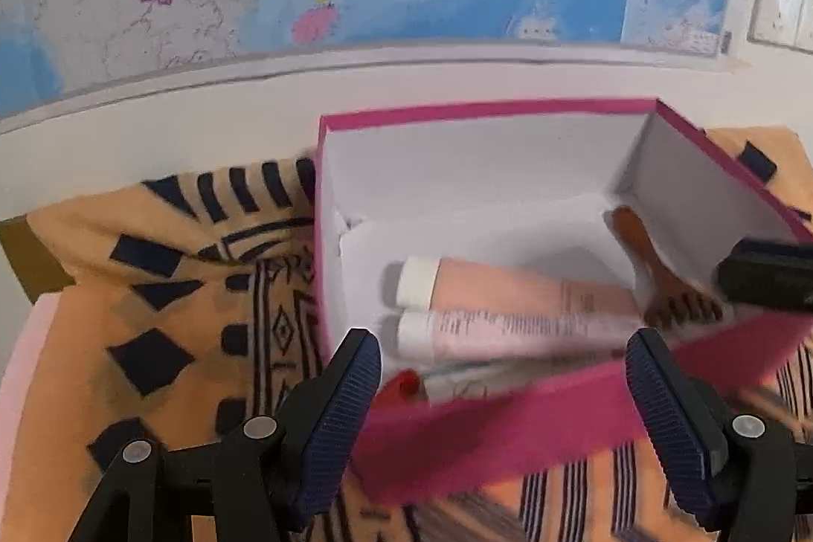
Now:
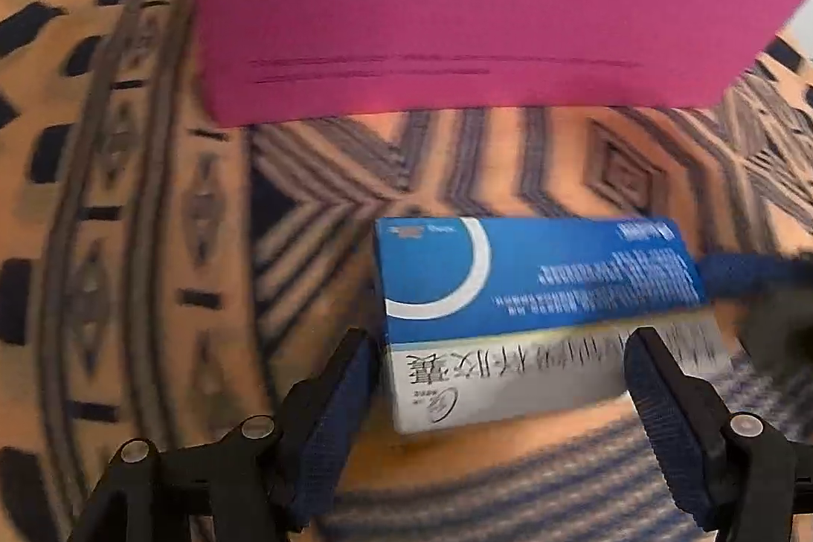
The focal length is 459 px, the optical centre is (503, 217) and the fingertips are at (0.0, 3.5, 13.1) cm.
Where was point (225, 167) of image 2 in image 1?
out of view
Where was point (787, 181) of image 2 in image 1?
out of view
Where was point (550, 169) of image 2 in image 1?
[638, 505]
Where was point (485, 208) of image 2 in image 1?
out of view
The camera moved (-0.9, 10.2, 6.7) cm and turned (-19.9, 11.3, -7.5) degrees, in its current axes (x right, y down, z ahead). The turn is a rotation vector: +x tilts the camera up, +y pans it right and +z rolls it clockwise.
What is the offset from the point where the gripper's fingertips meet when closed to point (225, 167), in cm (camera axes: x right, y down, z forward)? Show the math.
Match in image 1: out of view, so can't triangulate
Depth by eye ≈ 14.3 cm
Right of the camera ≈ -10.0 cm
Down from the camera ≈ -1.8 cm
Offset = (right, down, depth) - fingertips = (-10.0, -1.8, 14.3) - (0.0, 3.5, 13.1) = (-10.0, -5.3, 1.2) cm
If I closed now, would that point be between the fingertips? no
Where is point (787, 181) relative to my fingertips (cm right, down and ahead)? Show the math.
Match in image 1: out of view, so can't triangulate
Depth by eye ≈ 26.1 cm
Right of the camera ≈ 18.8 cm
Down from the camera ≈ -2.4 cm
Offset = (right, down, depth) - fingertips = (18.8, -2.4, 26.1) - (0.0, 3.5, 13.1) = (18.8, -5.9, 13.0) cm
If I closed now, would that point be between the fingertips? no
